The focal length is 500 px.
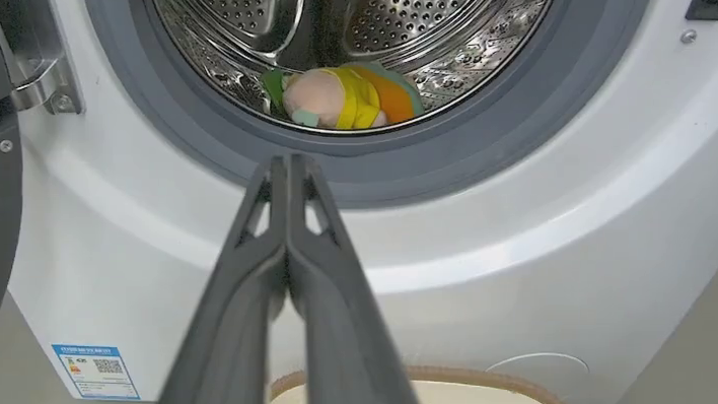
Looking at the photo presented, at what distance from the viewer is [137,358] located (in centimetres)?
49.9

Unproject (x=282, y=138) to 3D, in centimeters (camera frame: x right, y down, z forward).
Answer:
(-6.9, -5.5, 43.1)

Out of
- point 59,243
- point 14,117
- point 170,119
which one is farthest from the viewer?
point 59,243

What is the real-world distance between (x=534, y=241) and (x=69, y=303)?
407 millimetres

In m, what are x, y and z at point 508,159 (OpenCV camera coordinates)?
(0.107, -0.031, 0.375)

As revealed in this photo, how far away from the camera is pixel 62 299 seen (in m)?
0.431

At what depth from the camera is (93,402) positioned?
1.902ft

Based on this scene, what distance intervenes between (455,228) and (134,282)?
27.5cm

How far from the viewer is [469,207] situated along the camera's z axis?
407 millimetres

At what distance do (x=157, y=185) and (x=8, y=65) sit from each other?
0.136 metres

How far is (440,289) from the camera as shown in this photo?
439 mm

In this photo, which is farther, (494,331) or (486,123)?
(494,331)

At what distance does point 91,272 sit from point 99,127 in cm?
14.1

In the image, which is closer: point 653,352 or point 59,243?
point 59,243

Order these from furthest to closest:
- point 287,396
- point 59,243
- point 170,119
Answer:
point 287,396 > point 59,243 > point 170,119

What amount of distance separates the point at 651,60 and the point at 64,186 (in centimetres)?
41.2

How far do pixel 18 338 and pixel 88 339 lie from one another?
0.771 ft

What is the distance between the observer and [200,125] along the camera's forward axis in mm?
344

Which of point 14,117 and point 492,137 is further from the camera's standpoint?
point 492,137

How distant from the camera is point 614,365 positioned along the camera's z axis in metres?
0.539

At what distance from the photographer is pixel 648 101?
13.71 inches

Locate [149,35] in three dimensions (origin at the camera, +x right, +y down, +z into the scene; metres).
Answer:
(-0.141, -0.112, 0.310)

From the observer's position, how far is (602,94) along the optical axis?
34.6 cm
